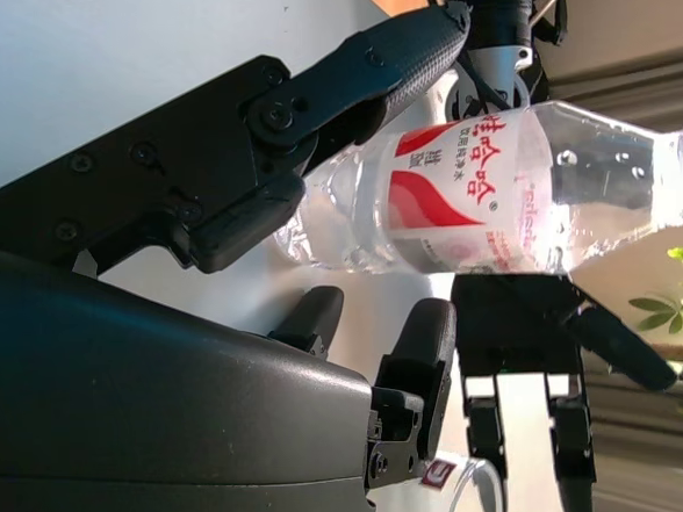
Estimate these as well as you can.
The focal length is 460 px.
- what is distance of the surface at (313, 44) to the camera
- approx. 8.9 inches
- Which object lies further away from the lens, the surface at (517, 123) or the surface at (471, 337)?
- the surface at (471, 337)
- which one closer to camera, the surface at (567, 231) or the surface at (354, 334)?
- the surface at (567, 231)
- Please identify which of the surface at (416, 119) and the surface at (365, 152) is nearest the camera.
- the surface at (365, 152)
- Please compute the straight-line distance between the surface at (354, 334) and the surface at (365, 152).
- approx. 4.0 inches
